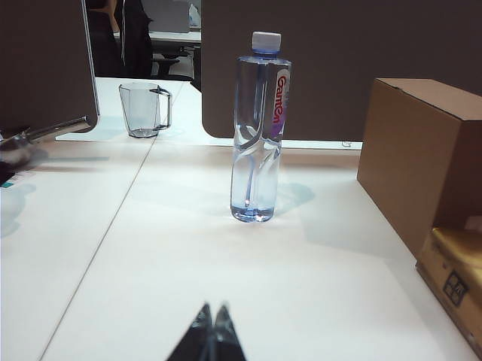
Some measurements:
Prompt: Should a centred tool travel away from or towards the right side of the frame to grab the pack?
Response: towards

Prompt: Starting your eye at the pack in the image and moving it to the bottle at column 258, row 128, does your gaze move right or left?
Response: left

